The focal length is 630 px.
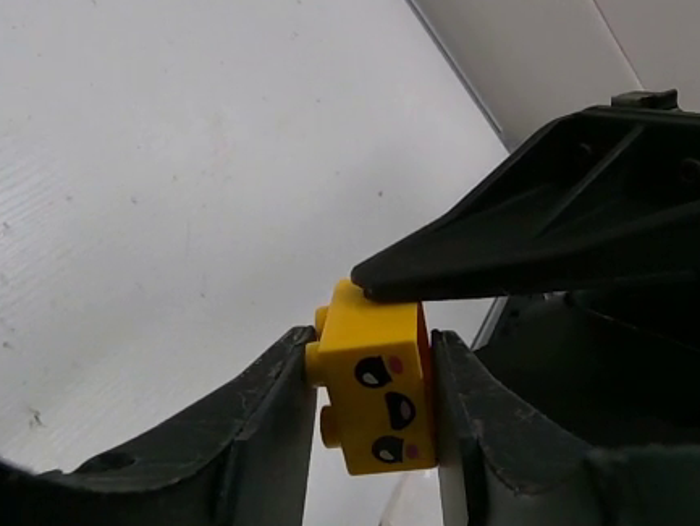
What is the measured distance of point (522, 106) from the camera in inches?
29.66

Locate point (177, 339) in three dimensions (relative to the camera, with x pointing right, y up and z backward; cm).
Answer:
(-9.1, -4.0, -33.9)

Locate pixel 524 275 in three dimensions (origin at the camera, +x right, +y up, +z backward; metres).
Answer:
(0.035, -0.003, -0.126)

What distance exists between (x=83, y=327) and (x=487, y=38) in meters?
0.589

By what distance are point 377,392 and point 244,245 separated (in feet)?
0.924

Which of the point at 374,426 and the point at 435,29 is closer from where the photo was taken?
the point at 374,426

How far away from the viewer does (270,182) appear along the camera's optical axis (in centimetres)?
43.1

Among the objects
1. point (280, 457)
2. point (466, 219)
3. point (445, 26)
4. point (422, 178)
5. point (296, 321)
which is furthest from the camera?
point (445, 26)

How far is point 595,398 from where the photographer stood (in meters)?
0.145

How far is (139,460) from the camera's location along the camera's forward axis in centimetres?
7.6

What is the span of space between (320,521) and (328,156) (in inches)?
10.24

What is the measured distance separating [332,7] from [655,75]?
0.368m

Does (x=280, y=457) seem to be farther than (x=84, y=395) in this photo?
No

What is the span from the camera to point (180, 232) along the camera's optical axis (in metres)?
0.367

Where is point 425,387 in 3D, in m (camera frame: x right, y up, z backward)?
(0.015, -0.025, -0.125)

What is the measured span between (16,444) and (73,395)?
3.1 cm

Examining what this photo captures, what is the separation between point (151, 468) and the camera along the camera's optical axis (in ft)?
0.233

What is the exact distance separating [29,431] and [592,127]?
253mm

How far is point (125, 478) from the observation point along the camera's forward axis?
6.6 cm

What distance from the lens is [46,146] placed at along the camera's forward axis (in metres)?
0.331

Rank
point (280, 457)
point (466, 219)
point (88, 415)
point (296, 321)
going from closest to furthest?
point (280, 457) < point (466, 219) < point (88, 415) < point (296, 321)

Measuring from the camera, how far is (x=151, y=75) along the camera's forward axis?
0.396 metres
